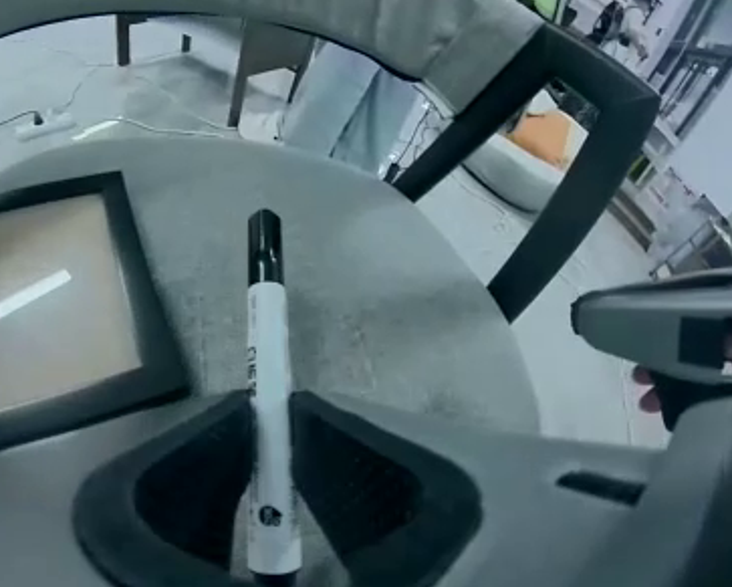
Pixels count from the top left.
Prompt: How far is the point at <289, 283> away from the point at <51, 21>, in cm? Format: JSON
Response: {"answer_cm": 29.9}

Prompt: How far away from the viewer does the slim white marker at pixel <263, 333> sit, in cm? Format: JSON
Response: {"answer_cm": 11.2}

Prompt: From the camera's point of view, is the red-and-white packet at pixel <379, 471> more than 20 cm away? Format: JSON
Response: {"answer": null}

